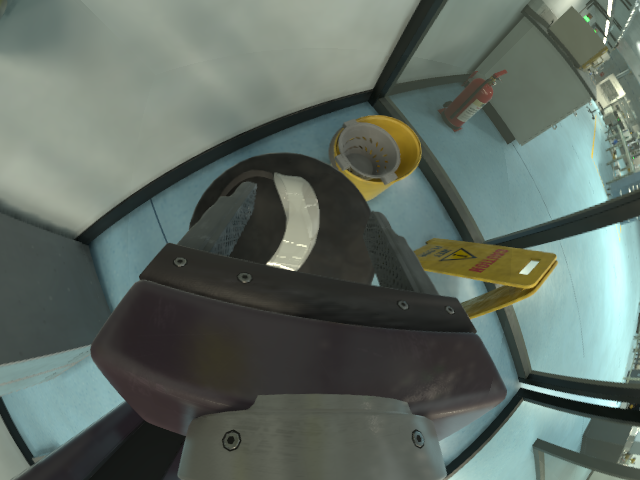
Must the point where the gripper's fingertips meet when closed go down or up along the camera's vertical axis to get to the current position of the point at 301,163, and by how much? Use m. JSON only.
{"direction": "up", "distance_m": 0.110}

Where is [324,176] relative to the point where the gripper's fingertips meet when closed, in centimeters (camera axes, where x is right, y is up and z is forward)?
(1.4, 8.7, 22.6)

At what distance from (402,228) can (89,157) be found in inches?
48.24

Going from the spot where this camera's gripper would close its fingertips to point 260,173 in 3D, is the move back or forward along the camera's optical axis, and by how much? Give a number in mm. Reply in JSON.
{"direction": "forward", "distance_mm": 171}

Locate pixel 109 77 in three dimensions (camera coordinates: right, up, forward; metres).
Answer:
(-0.496, 0.383, 0.328)

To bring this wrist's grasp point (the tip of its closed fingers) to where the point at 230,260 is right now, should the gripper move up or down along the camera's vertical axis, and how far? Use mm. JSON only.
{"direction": "down", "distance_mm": 29}

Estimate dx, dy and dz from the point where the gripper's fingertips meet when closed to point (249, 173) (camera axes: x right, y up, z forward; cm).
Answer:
(-10.2, 8.0, 17.0)

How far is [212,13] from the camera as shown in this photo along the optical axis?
35.5 cm

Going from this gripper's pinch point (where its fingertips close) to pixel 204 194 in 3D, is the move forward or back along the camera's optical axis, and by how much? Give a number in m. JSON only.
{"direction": "forward", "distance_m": 0.187}

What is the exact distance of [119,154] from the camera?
22.08 inches

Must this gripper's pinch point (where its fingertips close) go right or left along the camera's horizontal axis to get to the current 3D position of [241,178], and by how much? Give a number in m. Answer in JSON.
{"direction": "left", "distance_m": 0.117}

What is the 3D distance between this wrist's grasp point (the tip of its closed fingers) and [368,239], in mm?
48

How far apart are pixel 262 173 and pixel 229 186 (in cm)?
5.7

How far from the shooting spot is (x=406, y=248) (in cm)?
13.9

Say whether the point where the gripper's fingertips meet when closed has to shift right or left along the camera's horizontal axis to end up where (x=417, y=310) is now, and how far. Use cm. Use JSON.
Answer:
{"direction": "right", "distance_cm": 3.8}

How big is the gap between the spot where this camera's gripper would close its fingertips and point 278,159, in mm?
255

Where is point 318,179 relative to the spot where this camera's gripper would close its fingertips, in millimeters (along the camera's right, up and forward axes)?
(3, 81, 223)

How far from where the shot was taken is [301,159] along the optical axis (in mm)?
410

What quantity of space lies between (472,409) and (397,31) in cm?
114.3

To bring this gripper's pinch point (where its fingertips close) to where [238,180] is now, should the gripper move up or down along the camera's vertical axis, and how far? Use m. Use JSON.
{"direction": "up", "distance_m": 0.071}
